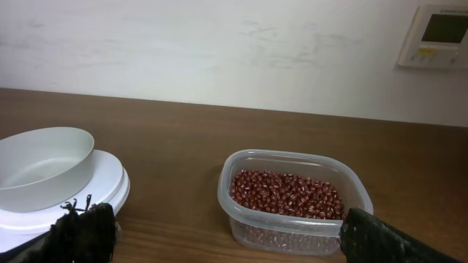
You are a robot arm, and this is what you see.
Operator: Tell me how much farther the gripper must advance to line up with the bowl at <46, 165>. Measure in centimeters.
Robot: Approximately 19.3 centimeters.
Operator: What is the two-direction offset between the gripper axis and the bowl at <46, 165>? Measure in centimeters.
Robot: 24.9 centimeters to the left; 10.1 centimeters down.
